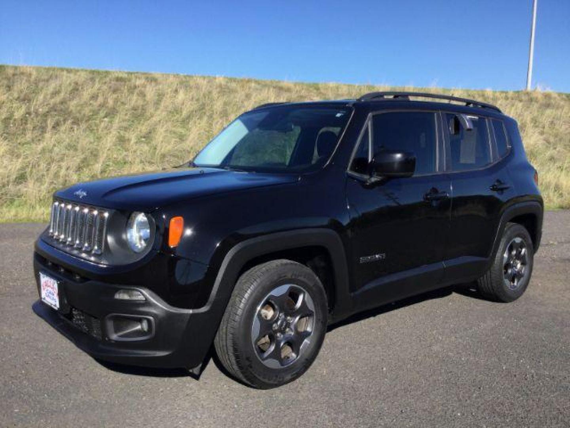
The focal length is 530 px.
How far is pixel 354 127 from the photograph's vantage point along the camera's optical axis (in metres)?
3.86

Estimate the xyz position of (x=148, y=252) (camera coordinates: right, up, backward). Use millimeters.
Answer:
(-739, -209, -2881)

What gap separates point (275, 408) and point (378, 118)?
7.26 ft

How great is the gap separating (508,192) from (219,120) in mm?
15909

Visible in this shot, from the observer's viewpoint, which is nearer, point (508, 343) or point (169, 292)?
point (169, 292)

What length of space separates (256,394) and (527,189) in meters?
3.50

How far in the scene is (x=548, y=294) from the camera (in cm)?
556

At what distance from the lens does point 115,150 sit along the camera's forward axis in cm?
1617

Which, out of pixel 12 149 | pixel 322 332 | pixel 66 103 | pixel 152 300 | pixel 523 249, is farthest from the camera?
pixel 66 103

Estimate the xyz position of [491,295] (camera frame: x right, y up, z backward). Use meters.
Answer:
(2.03, -0.80, -5.22)

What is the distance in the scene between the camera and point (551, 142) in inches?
924

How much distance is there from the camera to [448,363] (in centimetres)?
376

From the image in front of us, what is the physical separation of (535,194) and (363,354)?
108 inches

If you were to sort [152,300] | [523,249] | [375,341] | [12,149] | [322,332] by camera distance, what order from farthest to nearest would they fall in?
[12,149] → [523,249] → [375,341] → [322,332] → [152,300]

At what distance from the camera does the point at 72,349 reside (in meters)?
3.85

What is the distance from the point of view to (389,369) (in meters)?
3.66

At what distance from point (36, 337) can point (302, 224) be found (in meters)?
2.30

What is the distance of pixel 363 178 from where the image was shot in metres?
3.75

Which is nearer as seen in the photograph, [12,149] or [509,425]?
[509,425]

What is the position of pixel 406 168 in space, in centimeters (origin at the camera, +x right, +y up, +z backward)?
(85, 32, -370)

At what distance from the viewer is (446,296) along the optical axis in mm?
5473

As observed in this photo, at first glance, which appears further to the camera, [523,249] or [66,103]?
[66,103]

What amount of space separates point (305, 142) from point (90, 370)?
220cm
